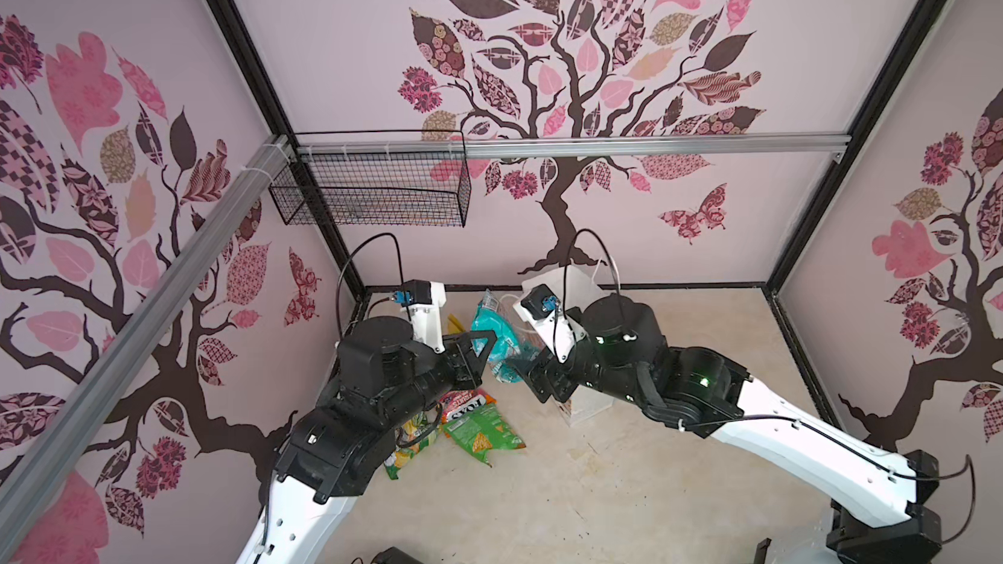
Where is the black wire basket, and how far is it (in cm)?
(410, 180), 109.2 cm
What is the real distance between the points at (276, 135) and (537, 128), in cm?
52.8
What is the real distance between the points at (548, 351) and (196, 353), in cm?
59.9
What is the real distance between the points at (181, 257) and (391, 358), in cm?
48.9
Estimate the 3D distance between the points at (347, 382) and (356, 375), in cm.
2.0
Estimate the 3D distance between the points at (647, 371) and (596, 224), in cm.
77.9
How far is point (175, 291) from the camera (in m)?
0.628
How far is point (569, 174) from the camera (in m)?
1.028
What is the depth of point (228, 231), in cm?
72.9
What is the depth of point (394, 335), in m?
0.439
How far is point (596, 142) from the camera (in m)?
0.948
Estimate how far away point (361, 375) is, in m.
0.416
